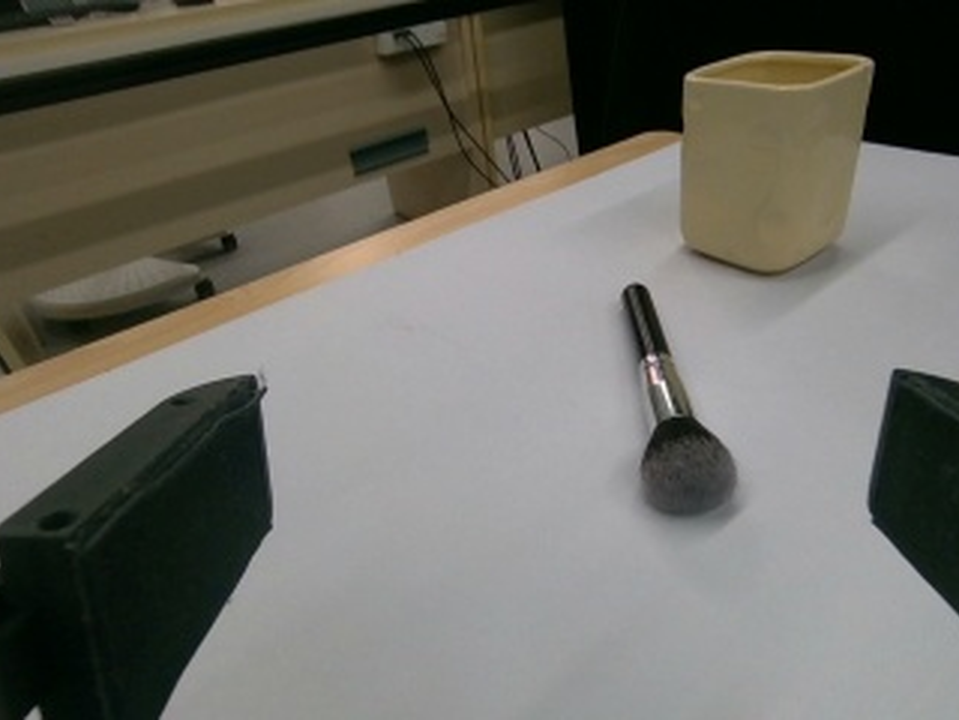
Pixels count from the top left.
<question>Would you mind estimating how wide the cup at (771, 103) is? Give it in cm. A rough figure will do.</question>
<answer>Approximately 10 cm.</answer>
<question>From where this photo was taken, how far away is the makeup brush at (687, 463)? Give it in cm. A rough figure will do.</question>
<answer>24 cm or so.</answer>
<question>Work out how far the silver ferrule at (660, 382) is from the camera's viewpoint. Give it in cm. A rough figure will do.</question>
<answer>I'd estimate 29 cm.</answer>
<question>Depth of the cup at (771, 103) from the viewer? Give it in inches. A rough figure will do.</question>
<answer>Maybe 13 in.</answer>
